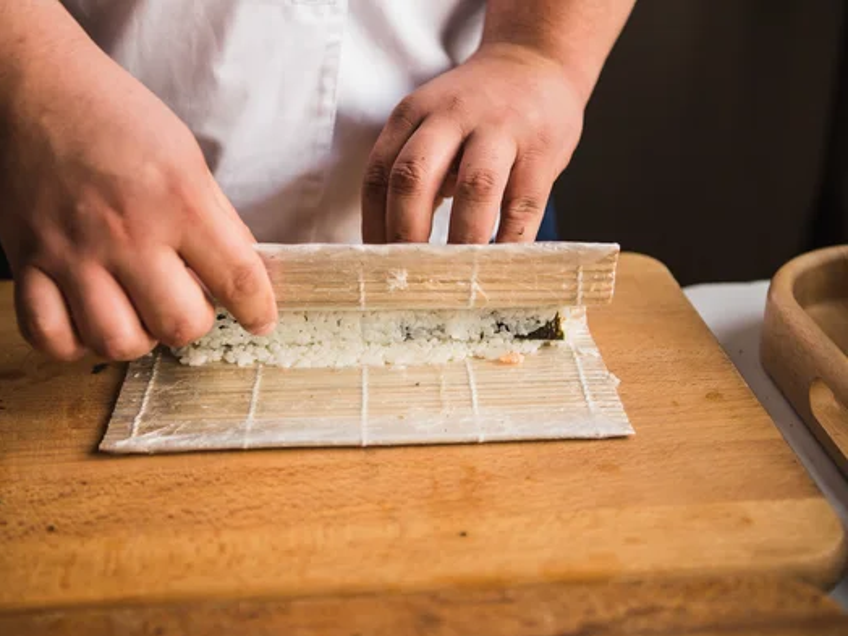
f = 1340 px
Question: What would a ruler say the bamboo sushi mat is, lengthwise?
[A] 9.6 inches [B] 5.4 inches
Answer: [A] 9.6 inches

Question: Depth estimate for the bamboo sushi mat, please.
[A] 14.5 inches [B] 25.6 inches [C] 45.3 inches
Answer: [B] 25.6 inches

